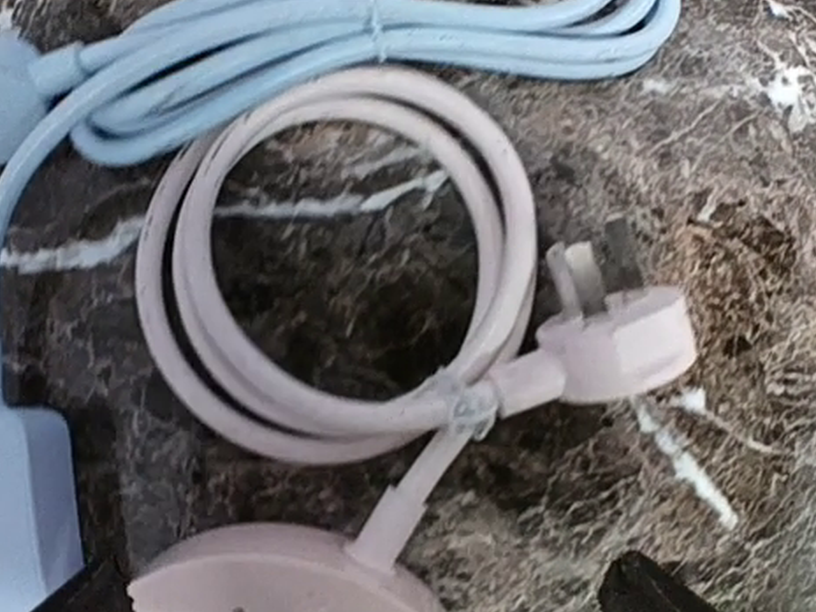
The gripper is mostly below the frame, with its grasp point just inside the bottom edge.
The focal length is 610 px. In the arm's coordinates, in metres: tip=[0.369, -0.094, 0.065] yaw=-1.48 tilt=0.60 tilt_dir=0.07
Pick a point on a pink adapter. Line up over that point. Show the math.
Pink adapter: at (264, 611)
Spot straight below the gripper: (372, 545)
Error right in the image ≈ -0.023 m
Error up in the image ≈ -0.012 m
Image right, in the arm's axes = (cos(yaw), sin(yaw)) = (cos(-1.48), sin(-1.48)) = (0.091, -0.996)
Image up, in the arm's axes = (-sin(yaw), cos(yaw)) = (0.996, 0.091)
Move = error right * image right + error up * image up = -0.023 * (0.091, -0.996) + (-0.012) * (0.996, 0.091) = (-0.014, 0.022) m
Target = tip + move = (0.369, -0.094) + (-0.014, 0.022) = (0.355, -0.072) m
Length of the move = sqrt((-0.014)^2 + 0.022^2) = 0.026 m
Lined up before the move (within 0.02 m)? 0.026 >= 0.02, so no
